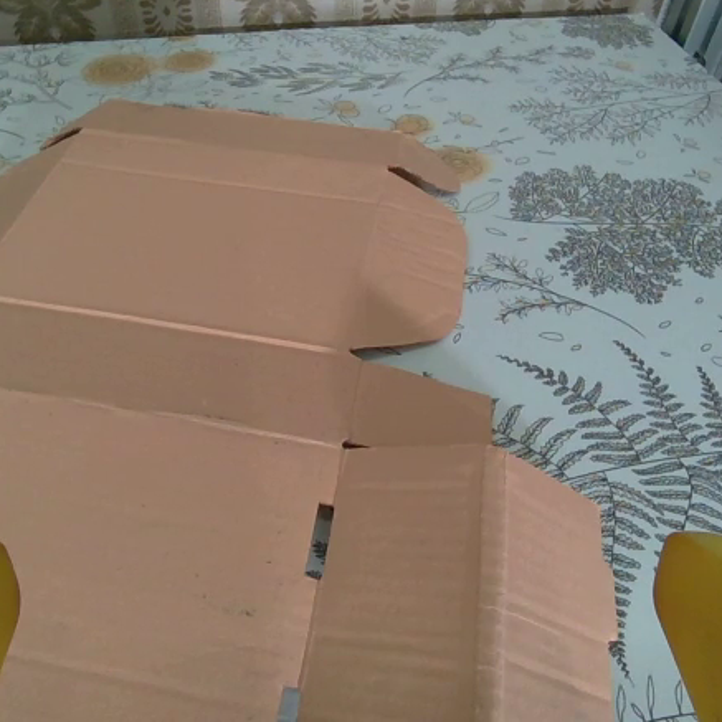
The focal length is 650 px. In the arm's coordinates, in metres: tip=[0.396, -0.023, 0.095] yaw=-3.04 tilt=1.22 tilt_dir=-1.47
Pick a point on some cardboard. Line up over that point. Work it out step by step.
Cardboard: pixel (149, 399)
Where the gripper would land: (336, 699)
Gap right in the image ~ -0.055 m
Gap up in the image ~ 0.081 m
Image right, in the arm's axes = (cos(yaw), sin(yaw)) = (cos(-3.04), sin(-3.04)) = (-0.995, -0.101)
Image up, in the arm's axes = (-sin(yaw), cos(yaw)) = (0.101, -0.995)
Move = gap right * image right + gap up * image up = -0.055 * (-0.995, -0.101) + 0.081 * (0.101, -0.995) = (0.063, -0.075) m
New position = tip + move = (0.396, -0.023) + (0.063, -0.075) = (0.459, -0.098) m
Length of the move = sqrt(0.063**2 + (-0.075)**2) = 0.098 m
Lined up before moving (within 0.02 m)? 0.098 >= 0.02, so no
